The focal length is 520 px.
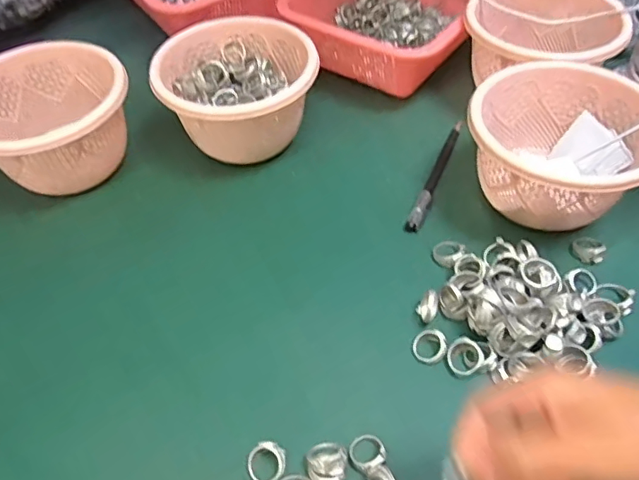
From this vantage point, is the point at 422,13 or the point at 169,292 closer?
the point at 169,292

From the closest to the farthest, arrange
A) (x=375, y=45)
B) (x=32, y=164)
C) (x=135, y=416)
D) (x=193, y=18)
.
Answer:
(x=135, y=416) → (x=32, y=164) → (x=375, y=45) → (x=193, y=18)

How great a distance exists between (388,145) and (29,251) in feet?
1.12

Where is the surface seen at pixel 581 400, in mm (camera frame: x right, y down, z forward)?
(109, 67, 216)

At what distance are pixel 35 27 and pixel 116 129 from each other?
0.36 meters

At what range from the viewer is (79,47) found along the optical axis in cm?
50.0

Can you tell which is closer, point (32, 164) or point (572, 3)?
point (32, 164)

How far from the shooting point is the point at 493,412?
0.24 metres

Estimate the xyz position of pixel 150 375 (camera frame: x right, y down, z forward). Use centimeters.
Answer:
(-12.0, 9.6, 36.7)

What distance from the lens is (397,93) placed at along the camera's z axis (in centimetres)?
56.7

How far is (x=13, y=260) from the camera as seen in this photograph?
43.4 cm

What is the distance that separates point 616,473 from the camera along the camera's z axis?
7.88 inches

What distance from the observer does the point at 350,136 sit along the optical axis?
529 mm

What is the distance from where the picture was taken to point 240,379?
0.38 meters

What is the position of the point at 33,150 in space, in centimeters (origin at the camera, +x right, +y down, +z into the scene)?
(-24.1, -7.5, 44.1)

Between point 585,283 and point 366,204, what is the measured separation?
18.9 centimetres

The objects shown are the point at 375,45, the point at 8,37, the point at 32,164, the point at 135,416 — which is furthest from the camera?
the point at 8,37

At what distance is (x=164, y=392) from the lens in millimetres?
362

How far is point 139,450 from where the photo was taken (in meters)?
0.34

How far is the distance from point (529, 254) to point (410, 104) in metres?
0.23

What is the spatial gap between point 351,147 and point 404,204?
8.8cm

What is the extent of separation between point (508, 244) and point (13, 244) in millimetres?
419

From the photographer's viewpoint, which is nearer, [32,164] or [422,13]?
[32,164]
